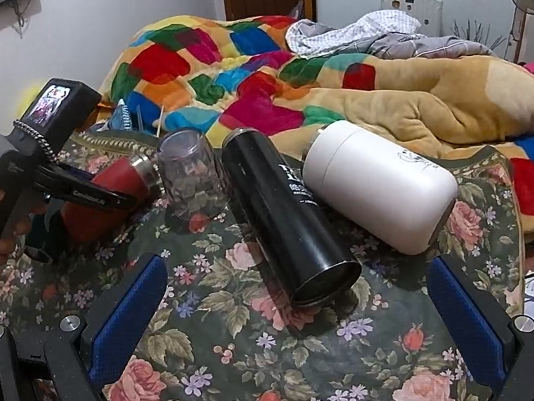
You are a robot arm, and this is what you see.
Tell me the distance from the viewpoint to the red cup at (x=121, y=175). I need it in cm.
Roughly 31.3 centimetres.

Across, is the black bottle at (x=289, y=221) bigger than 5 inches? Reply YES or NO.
NO

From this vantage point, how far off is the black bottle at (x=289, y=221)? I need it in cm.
24.0 centimetres or so.

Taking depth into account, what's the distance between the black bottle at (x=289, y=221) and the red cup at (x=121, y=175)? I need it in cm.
Somewhere around 20.7 centimetres.

